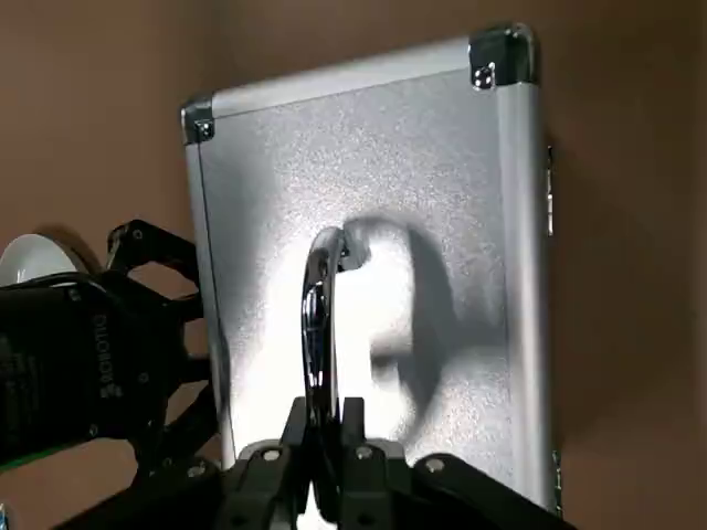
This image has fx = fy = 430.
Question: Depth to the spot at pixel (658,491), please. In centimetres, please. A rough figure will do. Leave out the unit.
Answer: 28

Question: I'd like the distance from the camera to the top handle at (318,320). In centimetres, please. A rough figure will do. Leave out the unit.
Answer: 13

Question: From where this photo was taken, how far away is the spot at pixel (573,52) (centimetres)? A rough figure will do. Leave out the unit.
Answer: 27

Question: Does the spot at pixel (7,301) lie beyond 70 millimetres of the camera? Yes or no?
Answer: Yes.

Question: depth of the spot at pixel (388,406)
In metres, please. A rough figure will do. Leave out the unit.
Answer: 0.18

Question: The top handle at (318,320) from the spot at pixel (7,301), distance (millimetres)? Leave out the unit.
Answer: 134

